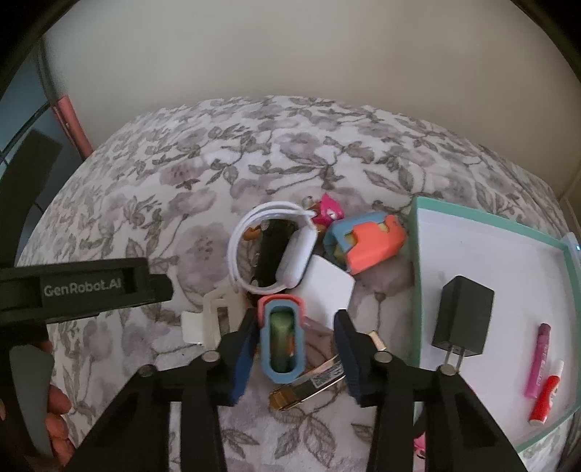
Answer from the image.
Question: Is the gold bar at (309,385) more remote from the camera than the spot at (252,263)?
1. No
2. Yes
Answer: 1.

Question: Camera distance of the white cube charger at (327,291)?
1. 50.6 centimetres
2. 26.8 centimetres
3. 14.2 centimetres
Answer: 3.

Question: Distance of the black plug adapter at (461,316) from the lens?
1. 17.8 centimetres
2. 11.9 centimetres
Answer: 2.

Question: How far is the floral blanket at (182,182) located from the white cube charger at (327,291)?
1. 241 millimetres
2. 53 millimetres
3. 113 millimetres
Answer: 1.

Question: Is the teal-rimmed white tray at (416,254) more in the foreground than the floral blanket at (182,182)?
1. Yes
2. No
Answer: 1.

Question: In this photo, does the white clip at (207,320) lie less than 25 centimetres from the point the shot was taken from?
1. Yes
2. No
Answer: 1.

